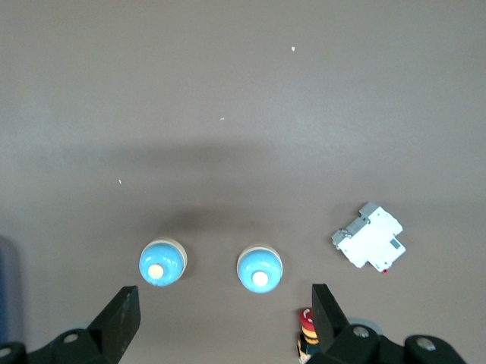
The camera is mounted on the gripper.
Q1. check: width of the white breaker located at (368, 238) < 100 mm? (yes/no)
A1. yes

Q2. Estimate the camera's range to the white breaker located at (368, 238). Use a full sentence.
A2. The range from the camera to the white breaker located at (368, 238) is 37.2 cm.

